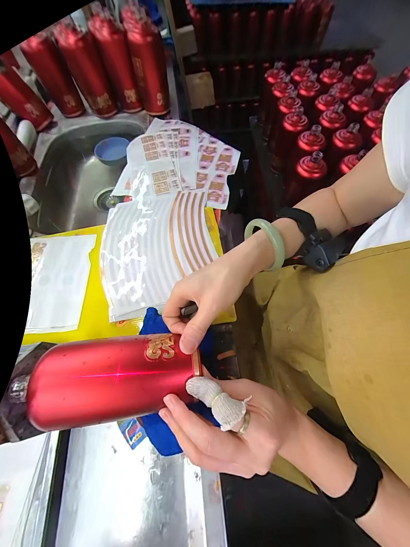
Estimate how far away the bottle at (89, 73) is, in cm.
54.9
